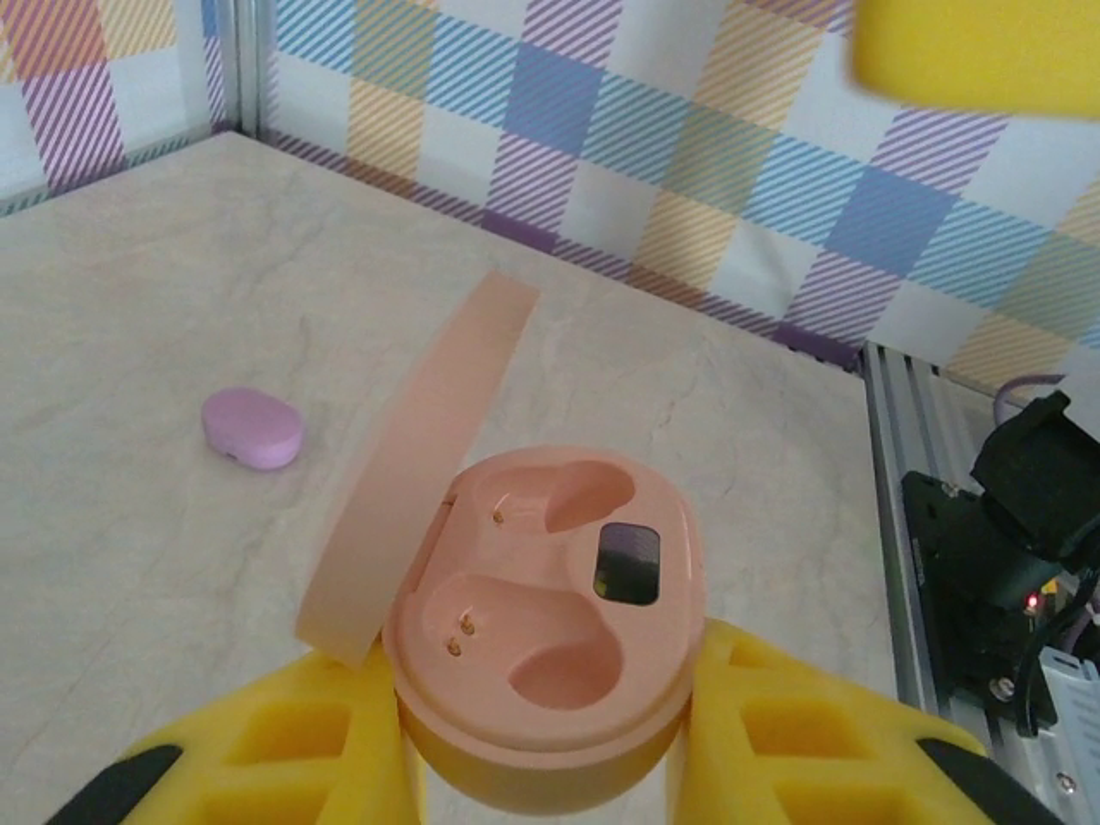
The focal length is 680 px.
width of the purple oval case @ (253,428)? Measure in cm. 5.9
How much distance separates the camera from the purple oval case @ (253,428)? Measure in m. 0.389
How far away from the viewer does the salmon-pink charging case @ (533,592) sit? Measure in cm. 8.3
